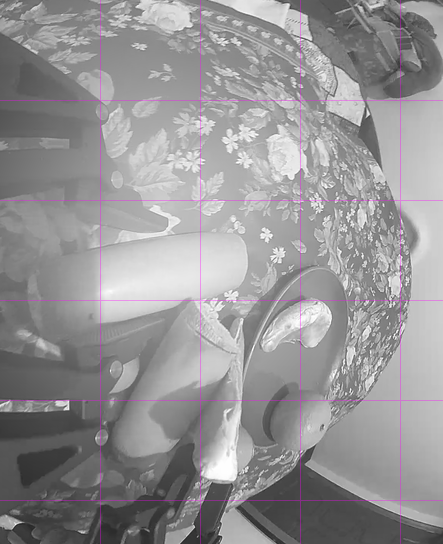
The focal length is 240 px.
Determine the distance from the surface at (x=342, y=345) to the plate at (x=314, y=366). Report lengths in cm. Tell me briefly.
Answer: The distance is about 5.5 centimetres.
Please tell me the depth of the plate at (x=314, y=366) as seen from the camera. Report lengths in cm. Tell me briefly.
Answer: It's roughly 24.5 centimetres from the lens.
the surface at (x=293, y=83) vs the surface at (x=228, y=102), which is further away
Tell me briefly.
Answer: It would be the surface at (x=293, y=83).
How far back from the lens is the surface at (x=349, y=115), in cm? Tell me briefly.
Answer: 57.2 centimetres, roughly.
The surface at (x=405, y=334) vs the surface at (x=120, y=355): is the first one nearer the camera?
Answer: no
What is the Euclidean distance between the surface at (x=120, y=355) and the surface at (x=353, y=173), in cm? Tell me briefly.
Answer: My estimate is 42.8 centimetres.
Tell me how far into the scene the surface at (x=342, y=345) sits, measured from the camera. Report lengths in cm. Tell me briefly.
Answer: The depth is 26.6 centimetres.
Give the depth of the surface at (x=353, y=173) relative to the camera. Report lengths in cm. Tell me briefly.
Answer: Roughly 34.0 centimetres from the viewpoint.
